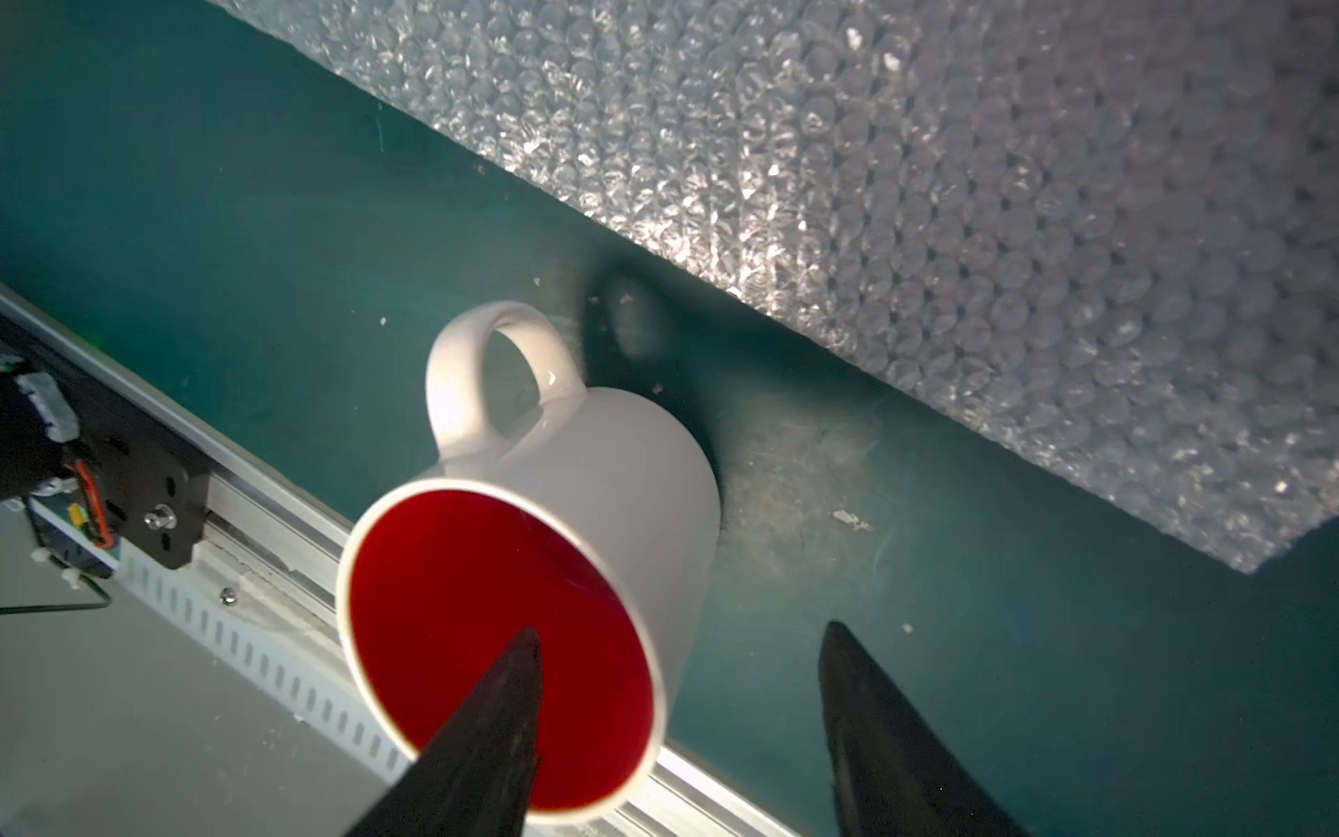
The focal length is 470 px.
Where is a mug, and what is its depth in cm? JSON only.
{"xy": [579, 471], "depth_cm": 11.3}
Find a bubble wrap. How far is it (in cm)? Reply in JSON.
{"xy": [942, 217], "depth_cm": 13.2}
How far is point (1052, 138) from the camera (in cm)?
12.1
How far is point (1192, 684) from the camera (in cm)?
14.7
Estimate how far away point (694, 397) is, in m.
0.17
